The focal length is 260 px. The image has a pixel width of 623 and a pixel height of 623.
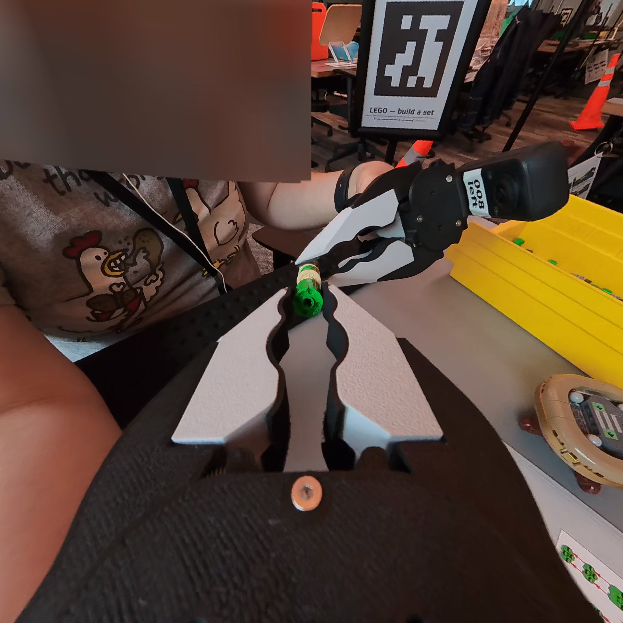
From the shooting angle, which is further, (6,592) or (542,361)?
(542,361)

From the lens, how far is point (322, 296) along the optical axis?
0.14 meters

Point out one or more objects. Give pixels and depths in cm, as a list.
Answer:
- tan round build (580, 428): 23.6 cm
- yellow bin (522, 286): 34.1 cm

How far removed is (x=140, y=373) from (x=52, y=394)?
88 mm

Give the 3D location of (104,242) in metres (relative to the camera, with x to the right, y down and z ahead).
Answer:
(-0.211, -0.071, 0.267)

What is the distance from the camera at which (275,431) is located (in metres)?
0.07

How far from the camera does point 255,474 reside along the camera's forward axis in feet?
0.17

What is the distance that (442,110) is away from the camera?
648 mm

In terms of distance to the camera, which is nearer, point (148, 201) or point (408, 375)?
point (408, 375)

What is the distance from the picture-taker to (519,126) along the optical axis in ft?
6.81

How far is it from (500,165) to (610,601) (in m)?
0.33

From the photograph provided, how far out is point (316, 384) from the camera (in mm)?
306

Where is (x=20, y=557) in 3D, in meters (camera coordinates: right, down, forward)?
(-0.146, 0.124, 0.132)

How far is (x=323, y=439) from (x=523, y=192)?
0.848ft

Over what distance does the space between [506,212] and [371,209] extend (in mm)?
95

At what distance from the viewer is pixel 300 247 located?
620 mm

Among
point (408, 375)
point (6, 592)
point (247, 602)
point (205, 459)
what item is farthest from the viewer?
point (6, 592)

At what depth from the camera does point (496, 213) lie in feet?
0.65
